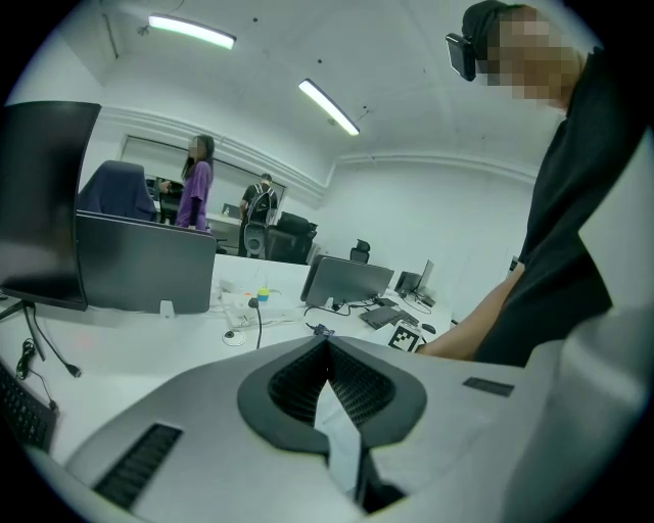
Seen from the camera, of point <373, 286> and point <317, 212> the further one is point <317, 212>.
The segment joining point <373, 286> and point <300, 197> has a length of 11.6 feet.
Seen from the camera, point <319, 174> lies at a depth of 11.8 feet.
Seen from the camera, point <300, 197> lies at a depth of 12.8 feet.
